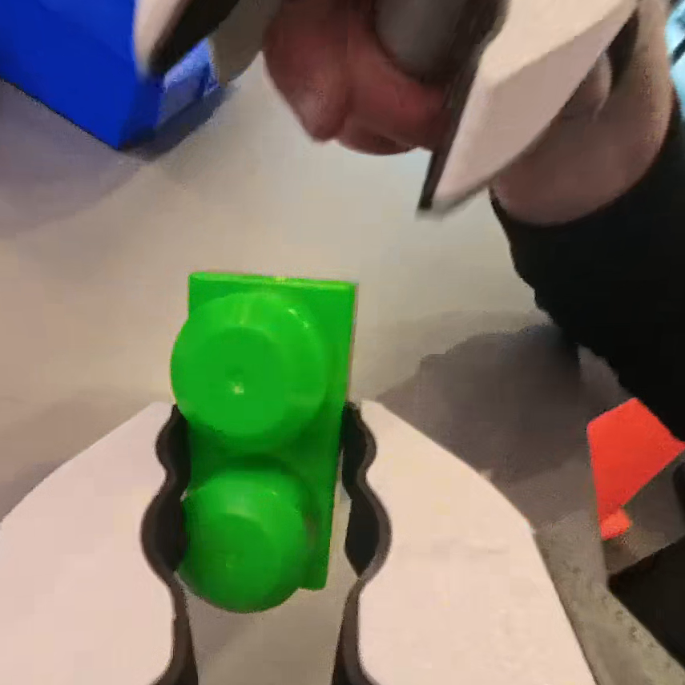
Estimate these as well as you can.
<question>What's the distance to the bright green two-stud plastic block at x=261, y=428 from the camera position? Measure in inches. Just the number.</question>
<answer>4.1</answer>
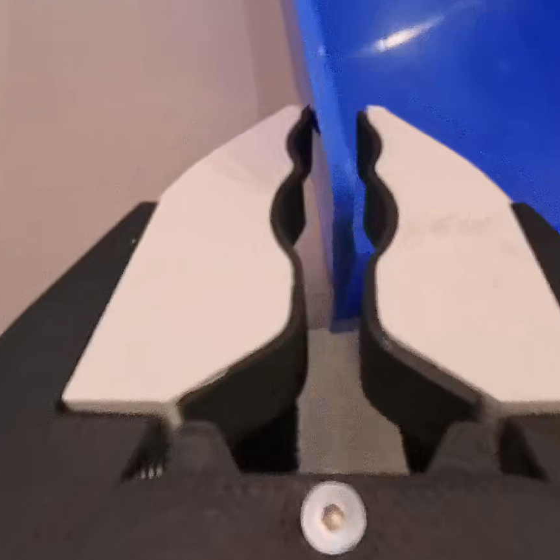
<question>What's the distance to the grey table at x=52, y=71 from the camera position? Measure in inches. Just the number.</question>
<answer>8.0</answer>
